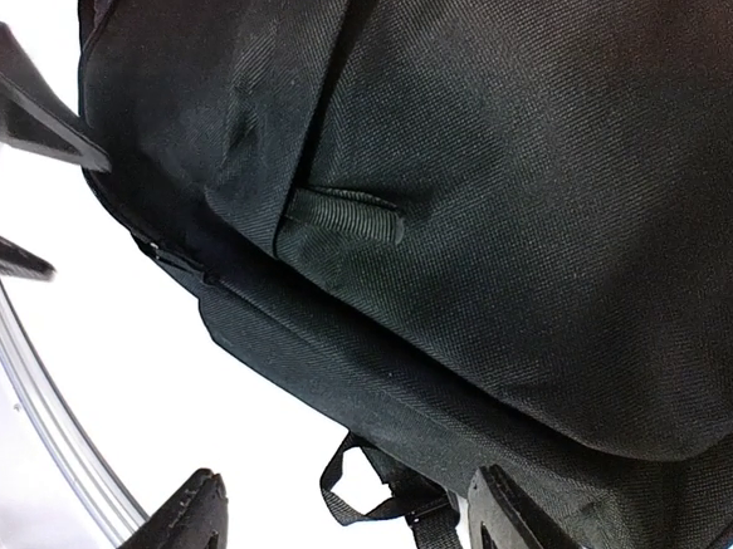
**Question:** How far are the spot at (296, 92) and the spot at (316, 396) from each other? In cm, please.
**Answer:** The distance is about 11.3 cm.

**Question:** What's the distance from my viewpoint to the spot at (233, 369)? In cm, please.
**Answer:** Roughly 25.8 cm.

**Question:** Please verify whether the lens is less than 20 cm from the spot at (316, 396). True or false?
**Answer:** True.

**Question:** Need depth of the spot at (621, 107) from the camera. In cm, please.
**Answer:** Its depth is about 8.9 cm.

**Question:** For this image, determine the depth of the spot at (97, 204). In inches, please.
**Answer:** I'd say 12.3 in.

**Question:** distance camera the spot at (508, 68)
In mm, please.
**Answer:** Estimated at 99 mm.

